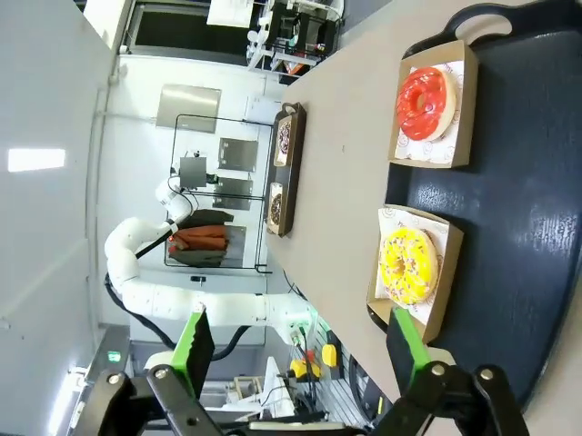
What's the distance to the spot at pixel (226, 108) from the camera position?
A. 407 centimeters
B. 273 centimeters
A
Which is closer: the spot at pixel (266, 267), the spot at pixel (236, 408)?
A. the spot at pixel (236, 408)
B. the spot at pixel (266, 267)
A
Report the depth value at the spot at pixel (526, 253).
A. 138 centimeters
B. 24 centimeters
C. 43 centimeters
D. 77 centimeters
B
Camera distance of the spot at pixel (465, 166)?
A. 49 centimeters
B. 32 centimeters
B
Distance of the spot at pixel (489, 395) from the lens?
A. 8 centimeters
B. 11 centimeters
A
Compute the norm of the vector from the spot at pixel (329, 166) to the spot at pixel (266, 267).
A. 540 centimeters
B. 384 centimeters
B
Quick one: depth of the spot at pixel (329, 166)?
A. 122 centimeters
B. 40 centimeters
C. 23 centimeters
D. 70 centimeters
D
